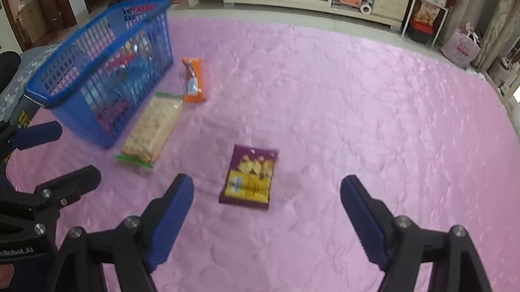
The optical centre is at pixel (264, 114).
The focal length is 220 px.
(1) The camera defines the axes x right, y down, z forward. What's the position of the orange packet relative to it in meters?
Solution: (-0.102, -0.053, 0.299)
